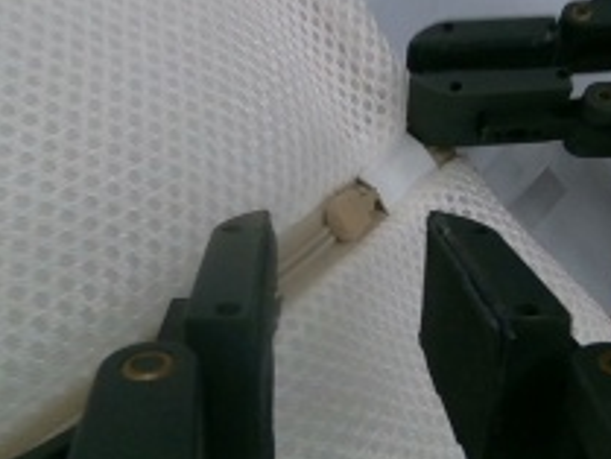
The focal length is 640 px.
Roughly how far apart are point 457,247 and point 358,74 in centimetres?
9.0

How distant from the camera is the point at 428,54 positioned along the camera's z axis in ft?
0.565

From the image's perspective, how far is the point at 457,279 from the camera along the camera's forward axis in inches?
3.35

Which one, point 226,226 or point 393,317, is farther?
point 393,317

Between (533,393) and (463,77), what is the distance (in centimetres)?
10.9

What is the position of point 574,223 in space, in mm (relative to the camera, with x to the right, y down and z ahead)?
(93, -2, 222)

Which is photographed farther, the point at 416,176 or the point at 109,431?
the point at 416,176

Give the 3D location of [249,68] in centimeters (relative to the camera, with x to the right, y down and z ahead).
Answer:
(-1.3, -3.9, 15.2)

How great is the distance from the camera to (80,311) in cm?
11.4

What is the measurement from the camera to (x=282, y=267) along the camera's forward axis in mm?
141

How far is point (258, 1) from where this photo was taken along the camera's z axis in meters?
0.159

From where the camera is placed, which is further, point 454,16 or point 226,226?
point 454,16

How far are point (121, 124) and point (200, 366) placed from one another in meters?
0.074

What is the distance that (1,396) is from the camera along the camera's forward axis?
0.101 metres

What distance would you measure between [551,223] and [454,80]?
75mm

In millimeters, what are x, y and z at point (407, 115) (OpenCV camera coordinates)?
(28, -31, 173)

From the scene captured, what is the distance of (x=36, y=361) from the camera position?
104 mm

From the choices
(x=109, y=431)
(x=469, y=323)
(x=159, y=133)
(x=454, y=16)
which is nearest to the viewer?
(x=109, y=431)

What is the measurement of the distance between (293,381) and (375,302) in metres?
0.034

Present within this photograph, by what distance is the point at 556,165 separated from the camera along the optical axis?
224 mm

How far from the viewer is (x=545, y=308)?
0.075 meters

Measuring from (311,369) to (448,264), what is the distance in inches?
2.11

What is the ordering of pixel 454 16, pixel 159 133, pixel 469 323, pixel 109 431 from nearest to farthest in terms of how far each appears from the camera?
1. pixel 109 431
2. pixel 469 323
3. pixel 159 133
4. pixel 454 16
